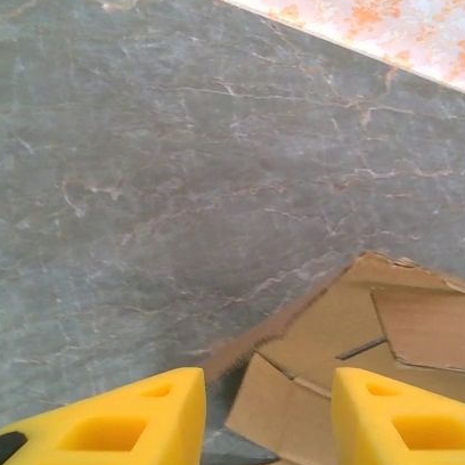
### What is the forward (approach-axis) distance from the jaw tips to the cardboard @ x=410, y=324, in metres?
about 0.056 m

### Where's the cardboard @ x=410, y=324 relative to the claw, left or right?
right

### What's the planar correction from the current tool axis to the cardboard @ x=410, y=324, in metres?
right by 0.049 m, then down by 0.027 m

